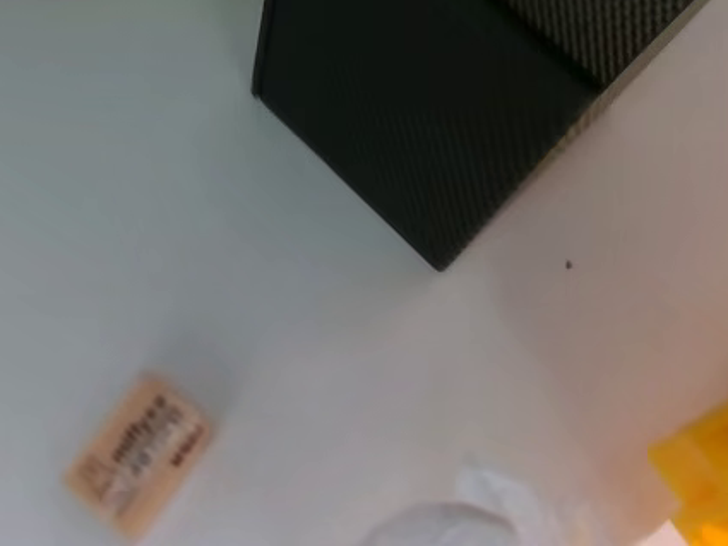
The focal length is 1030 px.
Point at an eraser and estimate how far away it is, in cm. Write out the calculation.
Position in the image: (143, 459)
Edges: (101, 424), (180, 484)
Size in pixels = √((180 − 101)² + (484 − 424)²) = 99 px
Physical size ≈ 2.3 cm
Depth = focal length × physical size / size in pixels = 1030 × 2.3 / 99 = 23.9 cm
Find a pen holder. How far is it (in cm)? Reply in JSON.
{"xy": [466, 67], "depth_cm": 19.0}
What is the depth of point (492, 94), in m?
0.190
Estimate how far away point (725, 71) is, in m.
0.295
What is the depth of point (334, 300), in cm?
26.4
